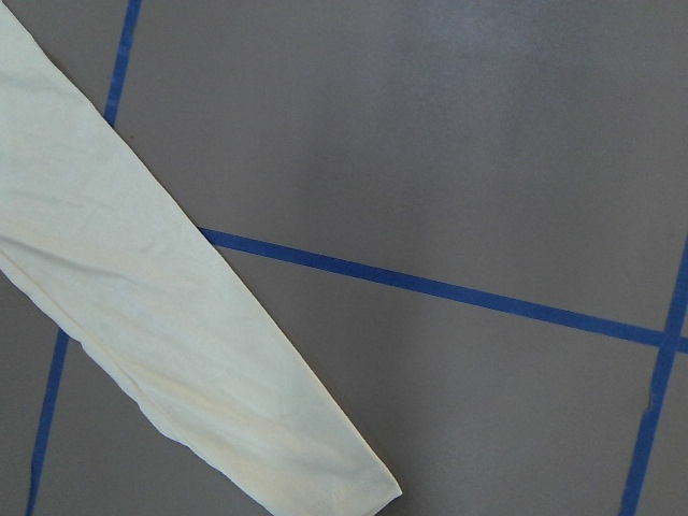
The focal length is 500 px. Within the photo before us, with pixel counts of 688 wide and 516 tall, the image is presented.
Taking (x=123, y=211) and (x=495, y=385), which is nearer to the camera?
(x=495, y=385)

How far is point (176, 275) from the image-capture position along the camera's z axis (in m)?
0.352

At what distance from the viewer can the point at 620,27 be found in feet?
1.027

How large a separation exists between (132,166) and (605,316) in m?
0.336

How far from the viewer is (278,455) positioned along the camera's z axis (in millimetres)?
341

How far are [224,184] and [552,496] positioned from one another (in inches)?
11.79

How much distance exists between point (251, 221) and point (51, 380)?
19.2 cm

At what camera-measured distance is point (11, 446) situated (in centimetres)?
37.0

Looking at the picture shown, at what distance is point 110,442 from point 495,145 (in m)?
0.340

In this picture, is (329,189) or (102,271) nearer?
(329,189)

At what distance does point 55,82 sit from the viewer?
366mm

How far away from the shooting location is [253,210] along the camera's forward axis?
1.133ft

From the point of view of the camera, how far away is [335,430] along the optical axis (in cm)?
33.6

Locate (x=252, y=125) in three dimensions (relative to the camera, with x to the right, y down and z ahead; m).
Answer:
(-0.065, -0.091, 0.346)

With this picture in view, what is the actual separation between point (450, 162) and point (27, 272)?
1.038ft

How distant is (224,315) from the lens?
34.7 cm

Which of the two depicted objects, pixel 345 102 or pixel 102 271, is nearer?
pixel 345 102

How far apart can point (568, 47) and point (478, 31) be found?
0.057 metres

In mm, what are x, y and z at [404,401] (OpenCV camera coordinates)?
(39, 97, 331)

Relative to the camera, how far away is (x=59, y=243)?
1.196ft

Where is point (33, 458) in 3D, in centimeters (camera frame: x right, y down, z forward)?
(-23.1, 15.0, 36.8)
